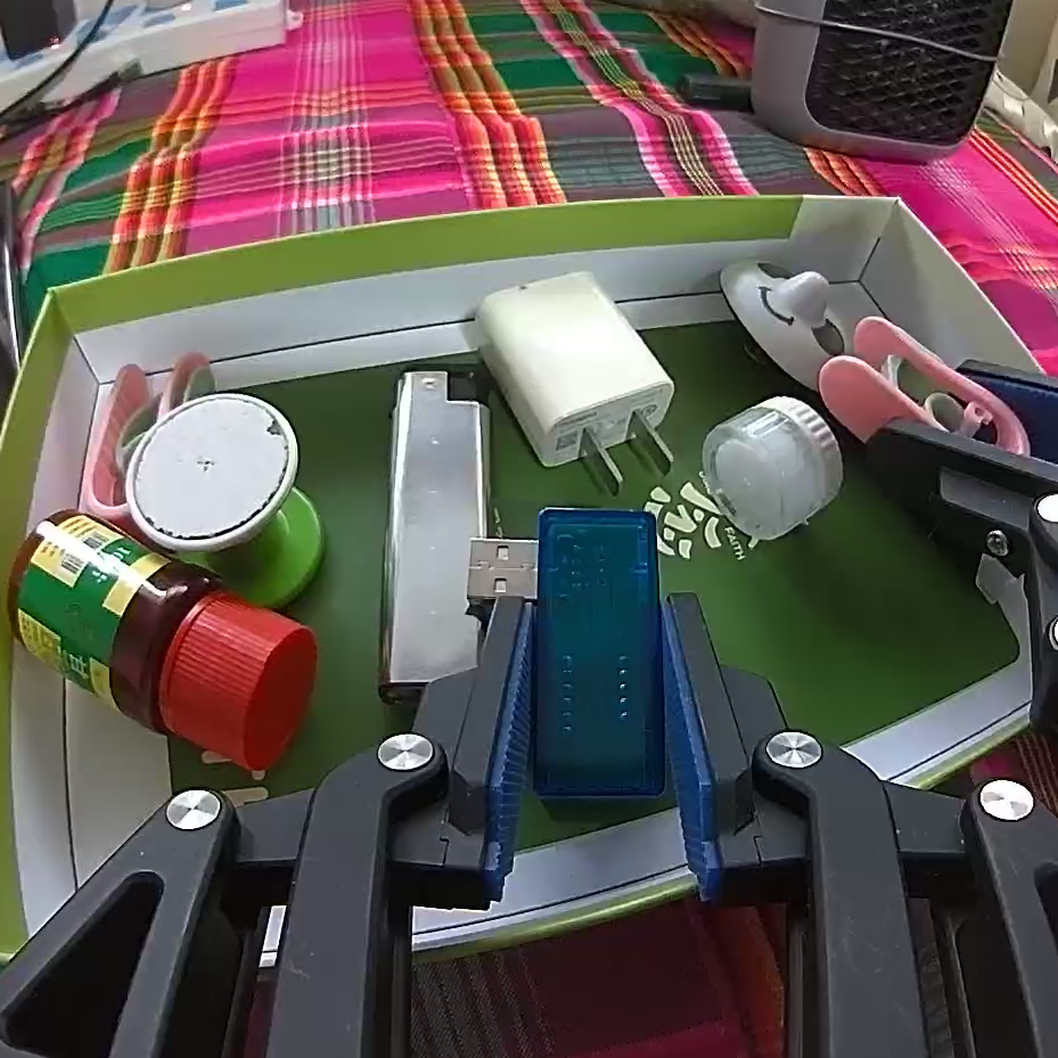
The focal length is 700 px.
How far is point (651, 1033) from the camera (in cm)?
8.9
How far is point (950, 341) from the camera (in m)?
0.183
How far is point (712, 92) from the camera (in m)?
0.292
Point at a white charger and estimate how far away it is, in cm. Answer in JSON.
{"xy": [582, 387], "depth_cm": 14.8}
